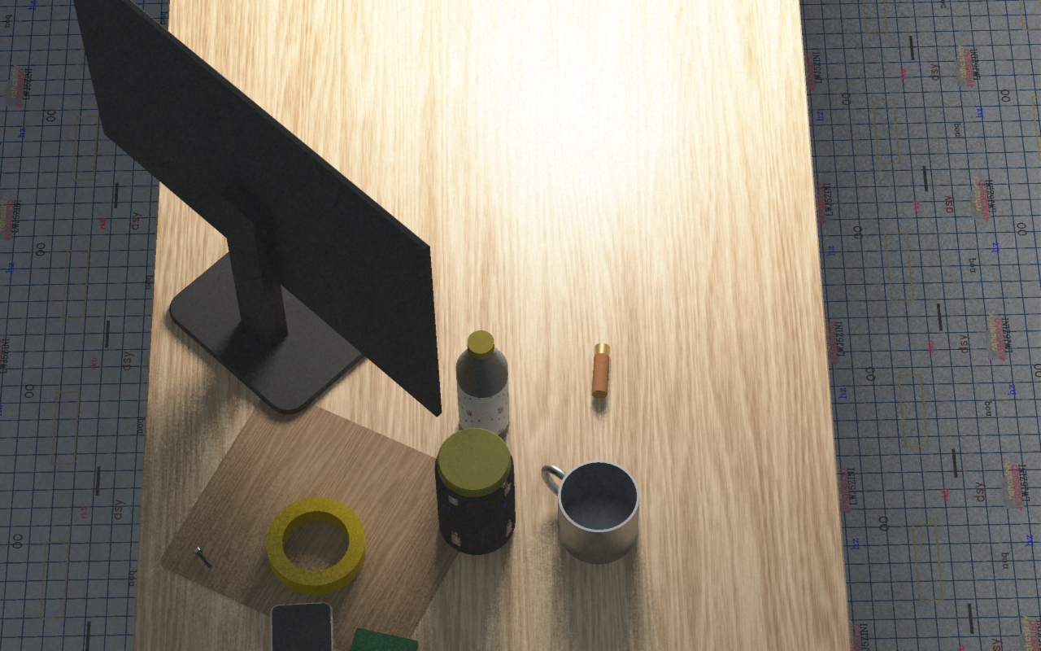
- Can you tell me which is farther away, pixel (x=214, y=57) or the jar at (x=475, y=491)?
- Pixel (x=214, y=57).
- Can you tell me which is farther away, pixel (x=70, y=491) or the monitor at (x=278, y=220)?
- Pixel (x=70, y=491).
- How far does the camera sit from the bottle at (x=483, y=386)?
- 338 cm.
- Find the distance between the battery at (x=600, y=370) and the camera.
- 352 cm.
